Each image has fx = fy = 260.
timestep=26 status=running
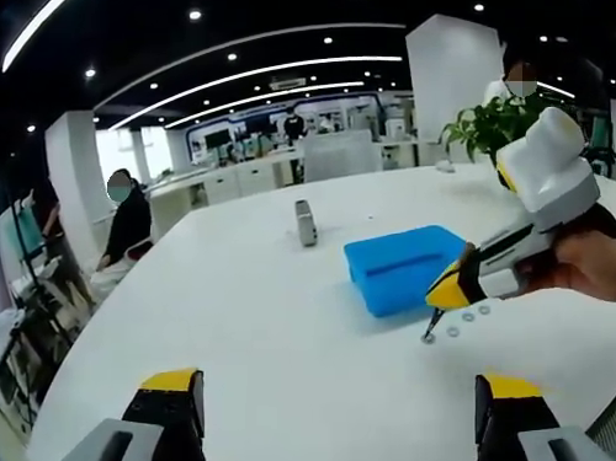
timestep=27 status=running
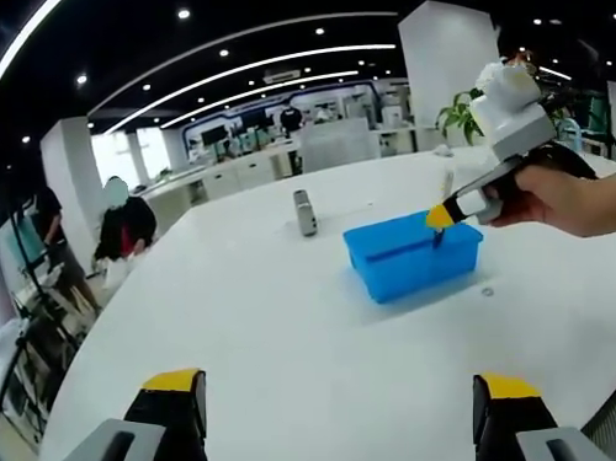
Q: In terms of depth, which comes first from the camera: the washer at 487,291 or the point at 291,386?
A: the point at 291,386
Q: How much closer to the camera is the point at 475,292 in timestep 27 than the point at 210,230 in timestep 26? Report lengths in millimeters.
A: 517 millimeters
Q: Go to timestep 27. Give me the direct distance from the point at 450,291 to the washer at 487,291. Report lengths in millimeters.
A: 50 millimeters
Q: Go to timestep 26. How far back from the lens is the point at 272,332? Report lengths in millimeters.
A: 315 millimeters
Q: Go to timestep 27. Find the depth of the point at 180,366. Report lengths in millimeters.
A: 275 millimeters
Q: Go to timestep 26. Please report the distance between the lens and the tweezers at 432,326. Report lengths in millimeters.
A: 251 millimeters
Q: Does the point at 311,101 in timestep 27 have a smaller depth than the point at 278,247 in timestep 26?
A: no
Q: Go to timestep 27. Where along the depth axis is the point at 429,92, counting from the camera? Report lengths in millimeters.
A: 2997 millimeters
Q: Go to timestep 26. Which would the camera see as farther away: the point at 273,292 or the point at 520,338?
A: the point at 273,292
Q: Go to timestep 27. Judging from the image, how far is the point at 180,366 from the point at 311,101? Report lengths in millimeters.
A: 5394 millimeters
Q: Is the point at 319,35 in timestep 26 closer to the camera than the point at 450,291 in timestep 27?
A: no
